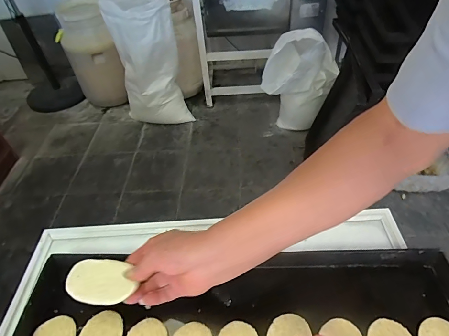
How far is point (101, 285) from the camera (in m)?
0.425
